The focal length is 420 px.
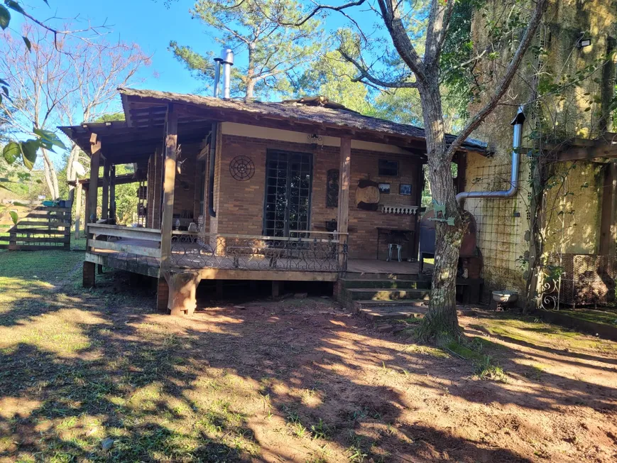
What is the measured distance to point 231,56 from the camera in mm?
10923

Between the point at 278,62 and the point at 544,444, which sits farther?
the point at 278,62

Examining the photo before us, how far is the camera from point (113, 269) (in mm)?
11097

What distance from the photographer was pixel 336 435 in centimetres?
323

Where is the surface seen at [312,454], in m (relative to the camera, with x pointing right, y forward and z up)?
(0.03, 2.96, -1.57)

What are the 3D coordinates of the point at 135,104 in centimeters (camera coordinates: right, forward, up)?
(-273, 663, 200)

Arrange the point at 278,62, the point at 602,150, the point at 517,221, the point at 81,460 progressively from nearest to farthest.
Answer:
the point at 81,460, the point at 602,150, the point at 517,221, the point at 278,62

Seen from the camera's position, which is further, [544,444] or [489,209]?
[489,209]

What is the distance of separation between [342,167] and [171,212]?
312 centimetres

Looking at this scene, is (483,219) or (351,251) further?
(351,251)

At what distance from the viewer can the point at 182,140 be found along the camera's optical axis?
10.9m

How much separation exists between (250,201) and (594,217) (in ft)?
22.9

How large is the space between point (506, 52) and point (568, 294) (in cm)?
481

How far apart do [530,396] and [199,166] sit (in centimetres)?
990

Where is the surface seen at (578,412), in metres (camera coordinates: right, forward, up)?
(2.39, 3.73, -1.60)

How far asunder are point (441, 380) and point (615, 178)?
20.8 ft

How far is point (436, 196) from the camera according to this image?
17.9ft

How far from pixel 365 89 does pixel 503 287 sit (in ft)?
69.7

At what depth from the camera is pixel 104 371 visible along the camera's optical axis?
419 cm

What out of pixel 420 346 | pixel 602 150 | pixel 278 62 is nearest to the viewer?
pixel 420 346

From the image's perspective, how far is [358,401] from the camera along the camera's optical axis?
12.5 feet

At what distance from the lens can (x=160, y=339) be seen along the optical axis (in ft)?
17.6

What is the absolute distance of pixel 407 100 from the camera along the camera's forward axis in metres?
24.9
